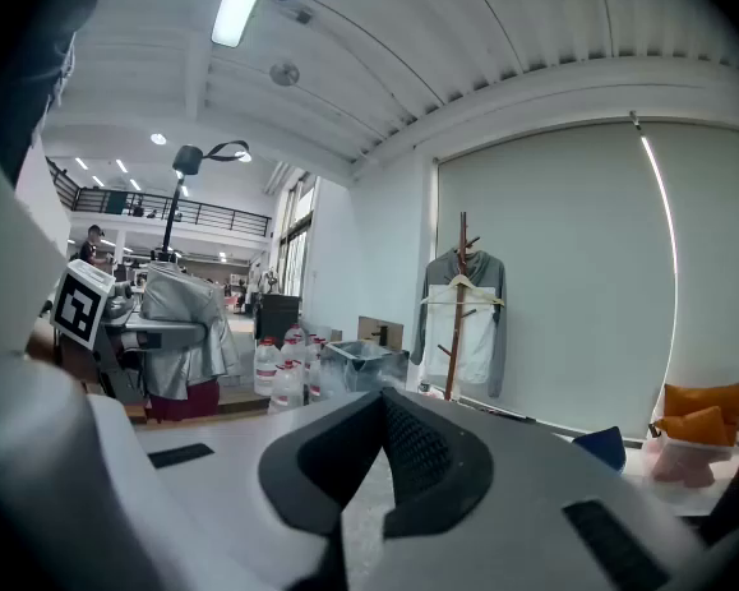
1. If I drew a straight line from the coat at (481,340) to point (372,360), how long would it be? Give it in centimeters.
Just about 67.3 centimeters.
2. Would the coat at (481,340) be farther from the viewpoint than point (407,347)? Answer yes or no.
No
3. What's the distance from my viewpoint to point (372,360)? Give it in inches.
It's roughly 47.5 inches from the lens.
